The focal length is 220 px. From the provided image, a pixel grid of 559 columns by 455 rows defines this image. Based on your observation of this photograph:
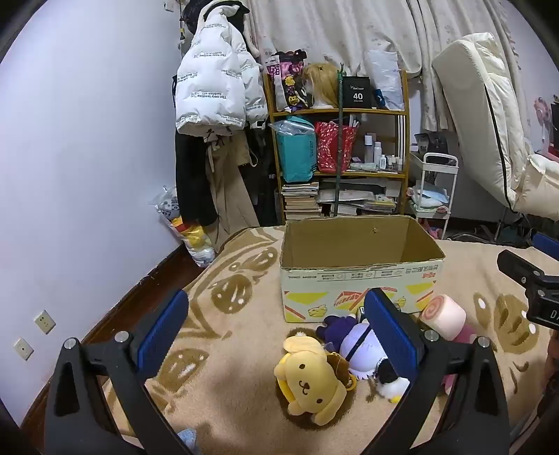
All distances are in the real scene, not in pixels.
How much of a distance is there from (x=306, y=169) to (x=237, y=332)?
0.876 meters

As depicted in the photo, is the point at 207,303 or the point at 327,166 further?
the point at 327,166

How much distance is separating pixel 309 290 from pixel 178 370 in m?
0.243

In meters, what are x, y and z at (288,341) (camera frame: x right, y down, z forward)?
(0.014, 0.135, 0.234)

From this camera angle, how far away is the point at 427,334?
6.1 centimetres

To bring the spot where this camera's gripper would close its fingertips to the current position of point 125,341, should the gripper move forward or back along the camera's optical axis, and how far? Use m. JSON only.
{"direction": "back", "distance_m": 0.075}

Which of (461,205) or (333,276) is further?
(461,205)

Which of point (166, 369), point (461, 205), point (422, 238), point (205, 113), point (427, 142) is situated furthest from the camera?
point (461, 205)

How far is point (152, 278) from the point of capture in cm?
105.4

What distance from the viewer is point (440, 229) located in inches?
44.43

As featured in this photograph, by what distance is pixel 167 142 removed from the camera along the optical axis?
1.052 metres

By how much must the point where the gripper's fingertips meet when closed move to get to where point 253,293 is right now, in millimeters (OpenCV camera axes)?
(-44, 88, 268)

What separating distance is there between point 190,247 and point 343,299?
3.456 feet

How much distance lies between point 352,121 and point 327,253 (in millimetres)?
787

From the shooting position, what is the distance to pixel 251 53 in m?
0.904

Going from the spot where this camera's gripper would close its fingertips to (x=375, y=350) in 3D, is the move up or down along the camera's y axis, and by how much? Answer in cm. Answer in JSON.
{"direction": "down", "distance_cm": 11.6}

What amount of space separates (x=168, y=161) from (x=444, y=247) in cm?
130.8

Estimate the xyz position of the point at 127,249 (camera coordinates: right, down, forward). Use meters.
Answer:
(-0.764, 0.107, 0.913)

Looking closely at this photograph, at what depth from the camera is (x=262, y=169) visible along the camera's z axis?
120.4 centimetres

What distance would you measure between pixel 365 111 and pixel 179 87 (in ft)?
2.697

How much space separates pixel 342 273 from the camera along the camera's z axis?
0.843 ft

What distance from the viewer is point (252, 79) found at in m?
0.778

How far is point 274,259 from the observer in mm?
480

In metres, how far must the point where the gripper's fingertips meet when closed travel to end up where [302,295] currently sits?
0.167

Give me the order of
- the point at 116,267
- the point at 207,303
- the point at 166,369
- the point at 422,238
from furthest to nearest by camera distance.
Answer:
the point at 116,267 → the point at 207,303 → the point at 422,238 → the point at 166,369

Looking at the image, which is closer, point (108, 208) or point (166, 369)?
point (166, 369)

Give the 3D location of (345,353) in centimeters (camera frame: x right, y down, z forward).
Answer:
(8.8, 15.8, 23.1)
